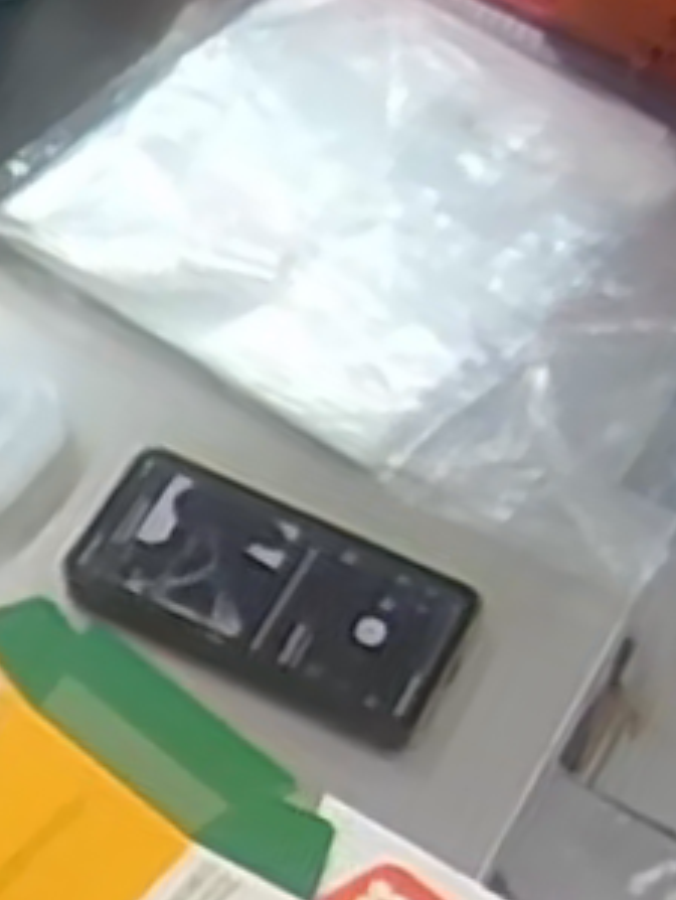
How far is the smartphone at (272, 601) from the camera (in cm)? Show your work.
Edge pixels: (91, 518), (445, 680)
Real size parallel to the image plane ≈ 15.8 cm
Size in pixels = √((445 - 91)² + (680 - 518)²) = 389 px
Focal length ≈ 1920 px
Distance from the camera = focal length · real size / size in pixels = 1920 · 15.8 / 389 = 78.0 cm
